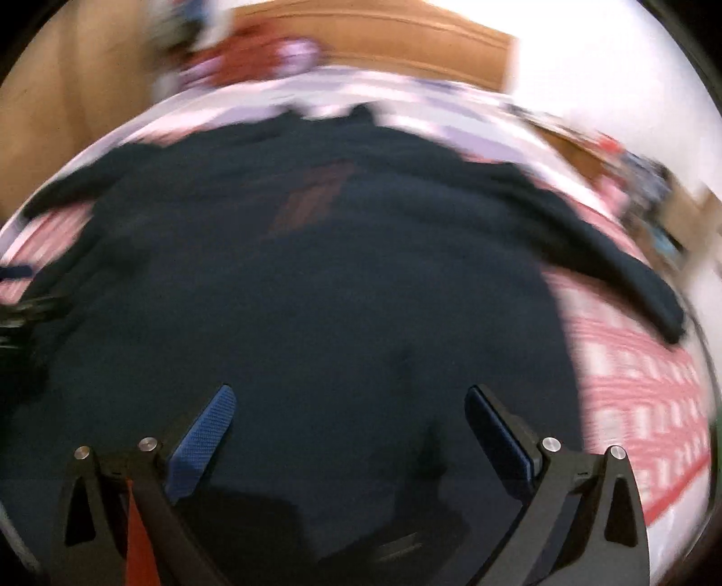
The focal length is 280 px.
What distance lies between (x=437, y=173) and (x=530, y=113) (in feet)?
5.783

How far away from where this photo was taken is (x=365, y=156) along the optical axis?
0.284 m

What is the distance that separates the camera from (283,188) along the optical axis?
23.6cm

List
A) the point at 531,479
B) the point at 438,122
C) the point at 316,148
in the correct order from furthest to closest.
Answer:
the point at 438,122
the point at 316,148
the point at 531,479

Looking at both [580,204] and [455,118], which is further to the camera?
[455,118]

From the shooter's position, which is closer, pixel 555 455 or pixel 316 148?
pixel 555 455

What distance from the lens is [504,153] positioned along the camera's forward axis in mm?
553

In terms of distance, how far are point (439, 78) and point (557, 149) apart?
924 millimetres

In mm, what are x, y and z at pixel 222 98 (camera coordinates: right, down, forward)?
(-485, -759, 727)

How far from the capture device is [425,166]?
280 millimetres

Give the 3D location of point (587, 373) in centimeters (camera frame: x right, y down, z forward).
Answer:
(20.9, 6.2, 17.8)

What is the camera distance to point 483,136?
0.624 metres

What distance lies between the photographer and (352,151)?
0.960 feet

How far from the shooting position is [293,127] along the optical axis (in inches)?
13.44

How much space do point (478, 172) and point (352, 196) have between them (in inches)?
6.86

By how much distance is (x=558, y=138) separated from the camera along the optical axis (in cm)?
121.6

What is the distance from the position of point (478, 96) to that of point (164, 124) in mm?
1670
